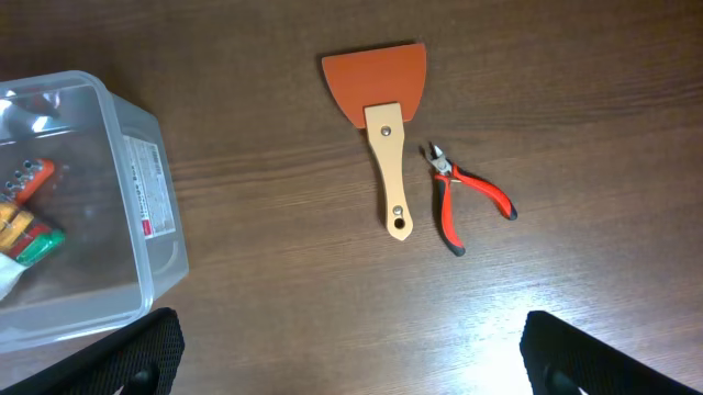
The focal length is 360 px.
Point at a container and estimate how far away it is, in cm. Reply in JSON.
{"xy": [89, 290], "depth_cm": 35.2}
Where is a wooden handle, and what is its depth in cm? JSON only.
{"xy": [385, 116], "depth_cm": 33.7}
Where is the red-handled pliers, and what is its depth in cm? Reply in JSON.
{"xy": [450, 173], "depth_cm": 34.9}
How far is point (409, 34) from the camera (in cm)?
35.3
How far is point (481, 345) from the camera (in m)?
0.362
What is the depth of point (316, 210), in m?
0.355
